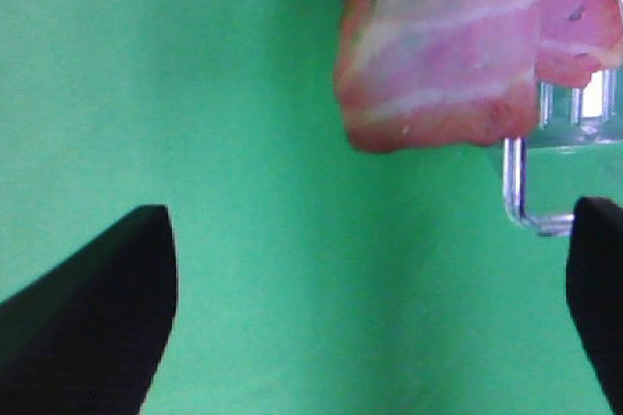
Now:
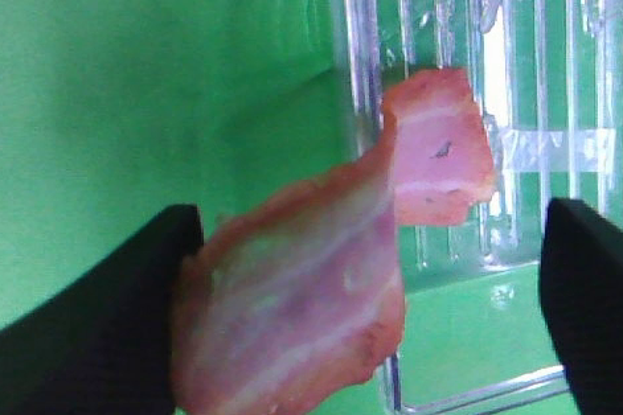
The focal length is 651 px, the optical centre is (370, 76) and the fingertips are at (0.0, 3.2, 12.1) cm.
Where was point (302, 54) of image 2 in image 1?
out of view
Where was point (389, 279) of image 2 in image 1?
[523, 72]
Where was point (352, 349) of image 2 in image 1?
[478, 112]
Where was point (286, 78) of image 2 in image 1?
out of view
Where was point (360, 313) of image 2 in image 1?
[490, 86]
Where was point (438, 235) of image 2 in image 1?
[563, 96]
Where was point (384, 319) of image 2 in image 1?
[512, 104]
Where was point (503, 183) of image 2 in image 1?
out of view
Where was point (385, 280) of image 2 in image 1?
[519, 70]
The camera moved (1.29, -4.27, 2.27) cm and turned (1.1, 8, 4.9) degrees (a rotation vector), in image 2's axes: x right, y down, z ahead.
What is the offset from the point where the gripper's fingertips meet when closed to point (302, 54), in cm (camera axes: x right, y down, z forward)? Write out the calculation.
Match in image 1: out of view, so can't triangulate
Depth by eye ~ 18.4 cm
Right of the camera = (x - centre x) * depth / focal length = (302 - 370) * 18.4 / 651 = -1.9 cm
Down from the camera = (y - centre y) * depth / focal length = (54 - 76) * 18.4 / 651 = -0.6 cm
Offset = (right, down, depth) - fingertips = (-1.9, -0.6, 18.4) - (0.0, 3.2, 12.1) = (-1.9, -3.8, 6.3) cm
Between the fingers? no
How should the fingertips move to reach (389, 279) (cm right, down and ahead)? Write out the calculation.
Match in image 1: (523, 72)
Lens distortion: small
Without the rotation = (523, 72) rotated by (-1.1, -8, -4.9) degrees = (429, 76)
Shift in y = 76 - 279 = -203 px
Pixels from centre = 76 - 76 = 0 px
Depth = (focal length * move down - pixels from centre * move ahead) / shift = (651 * (-4.27) - 0 * 2.27) / (-203) = (-2779.77 - 0) / (-203) = -2779.77 / (-203) = 13.7 cm
Right of the camera = (x - centre x) * depth / focal length = (389 - 370) * 13.7 / 651 = 0.4 cm
Down from the camera = (y - centre y) * depth / focal length = (279 - 76) * 13.7 / 651 = 4.3 cm
Offset = (right, down, depth) - fingertips = (0.4, 4.3, 13.7) - (0.0, 3.2, 12.1) = (0.4, 1.1, 1.6) cm
Between the fingers? maybe
